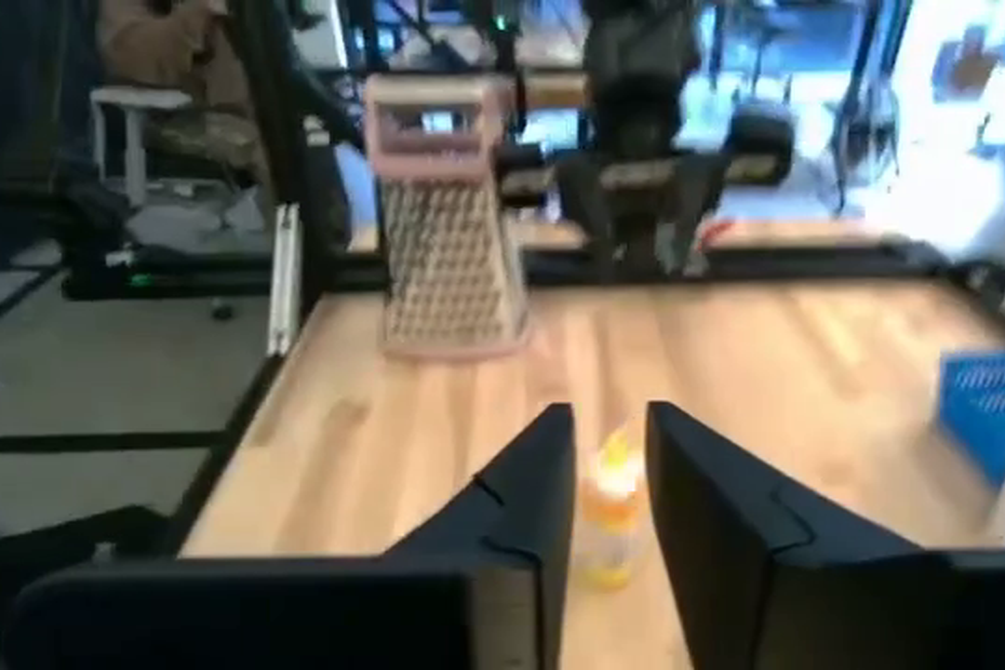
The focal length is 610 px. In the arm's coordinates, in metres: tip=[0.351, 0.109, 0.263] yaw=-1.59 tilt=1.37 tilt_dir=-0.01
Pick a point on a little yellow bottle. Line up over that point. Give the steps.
Little yellow bottle: at (615, 468)
Spot straight below the gripper: below the image
Offset right in the image: about 0.009 m
Offset up in the image: about 0.166 m
Image right, in the arm's axes = (cos(yaw), sin(yaw)) = (cos(-1.59), sin(-1.59)) = (-0.019, -1.000)
Image up, in the arm's axes = (-sin(yaw), cos(yaw)) = (1.000, -0.019)
Move = offset right * image right + offset up * image up = 0.009 * (-0.019, -1.000) + 0.166 * (1.000, -0.019) = (0.166, -0.012) m
Goal = tip + move = (0.351, 0.109) + (0.166, -0.012) = (0.517, 0.097) m
Distance to move = sqrt(0.166^2 + (-0.012)^2) = 0.166 m
Lined up before moving (within 0.02 m)? 0.166 >= 0.02, so no
